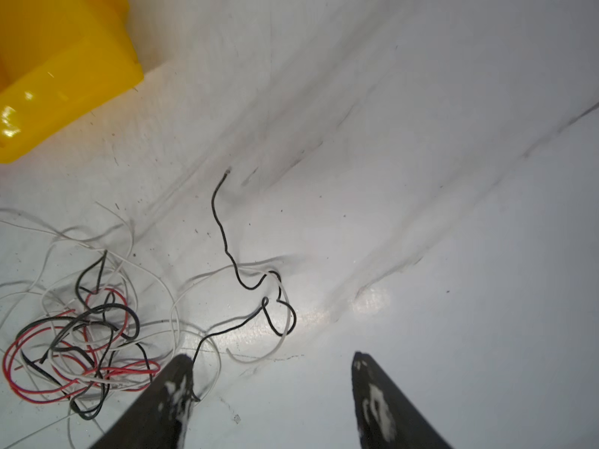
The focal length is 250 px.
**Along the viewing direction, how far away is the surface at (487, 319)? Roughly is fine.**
Seen from the camera, the surface at (487, 319) lies at a depth of 0.18 metres.

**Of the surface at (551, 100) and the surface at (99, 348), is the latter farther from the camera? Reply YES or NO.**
YES.

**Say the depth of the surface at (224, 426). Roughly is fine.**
In camera coordinates, the surface at (224, 426) has a depth of 0.20 metres.

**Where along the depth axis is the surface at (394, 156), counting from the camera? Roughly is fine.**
The distance from the camera to the surface at (394, 156) is 0.17 metres.

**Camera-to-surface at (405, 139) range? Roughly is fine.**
The camera sees the surface at (405, 139) at a depth of 0.17 metres.

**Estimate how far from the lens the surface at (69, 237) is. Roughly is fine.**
The z-distance from the camera to the surface at (69, 237) is 0.19 metres.

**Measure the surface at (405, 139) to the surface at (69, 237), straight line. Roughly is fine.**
The surface at (405, 139) and the surface at (69, 237) sit about 0.26 metres from each other.

